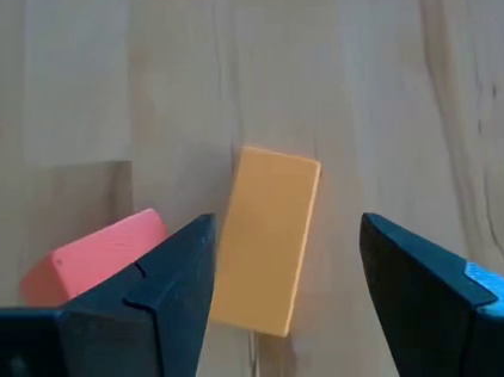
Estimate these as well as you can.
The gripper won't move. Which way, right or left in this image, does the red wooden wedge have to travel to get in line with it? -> right
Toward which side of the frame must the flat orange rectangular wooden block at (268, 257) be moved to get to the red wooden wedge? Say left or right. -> left
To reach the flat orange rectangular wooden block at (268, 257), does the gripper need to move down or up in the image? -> down
